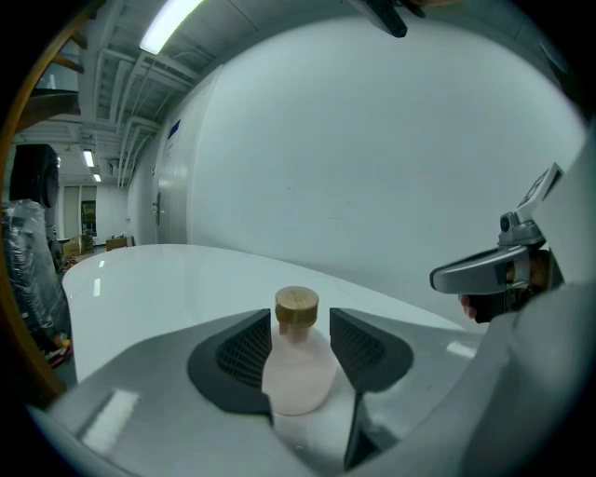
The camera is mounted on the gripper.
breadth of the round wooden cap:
0.028 m.
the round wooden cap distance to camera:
0.082 m.
